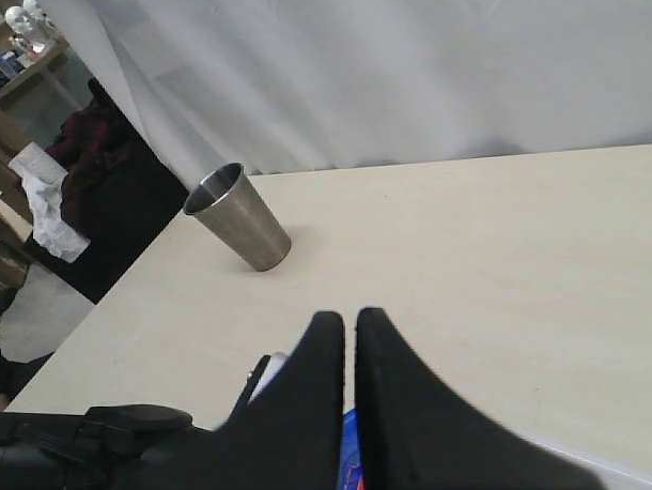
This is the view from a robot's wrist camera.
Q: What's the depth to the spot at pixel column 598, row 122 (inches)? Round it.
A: 20 in
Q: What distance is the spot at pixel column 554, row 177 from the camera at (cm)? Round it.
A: 51 cm
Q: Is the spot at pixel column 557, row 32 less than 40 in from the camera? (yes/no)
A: Yes
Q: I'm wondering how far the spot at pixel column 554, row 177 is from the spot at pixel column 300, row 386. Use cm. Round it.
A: 49 cm
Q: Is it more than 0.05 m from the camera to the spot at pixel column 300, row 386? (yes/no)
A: Yes
